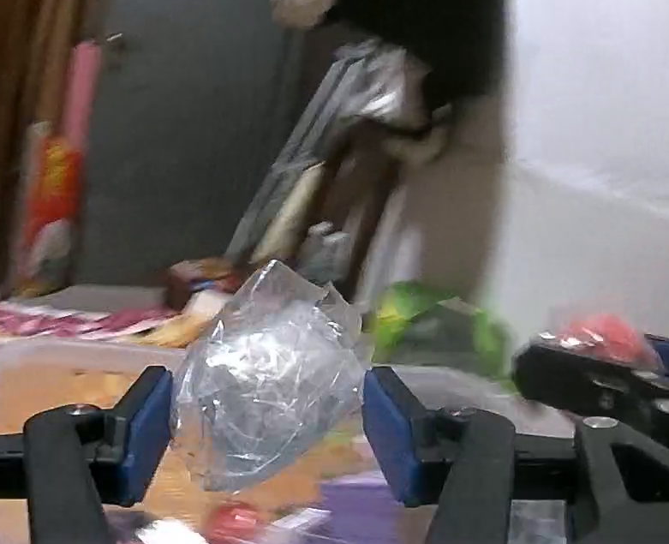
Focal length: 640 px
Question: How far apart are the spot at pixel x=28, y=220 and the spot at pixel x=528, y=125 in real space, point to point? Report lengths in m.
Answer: 1.82 meters

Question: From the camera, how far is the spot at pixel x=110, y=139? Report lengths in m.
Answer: 2.38 meters

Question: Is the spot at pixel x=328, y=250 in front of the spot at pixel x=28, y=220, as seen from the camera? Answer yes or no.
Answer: yes

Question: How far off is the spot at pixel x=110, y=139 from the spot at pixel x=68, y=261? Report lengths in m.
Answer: 0.52 meters

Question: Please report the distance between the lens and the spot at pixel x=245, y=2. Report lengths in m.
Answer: 2.40 meters

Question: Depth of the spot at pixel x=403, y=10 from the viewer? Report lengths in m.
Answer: 1.13 meters

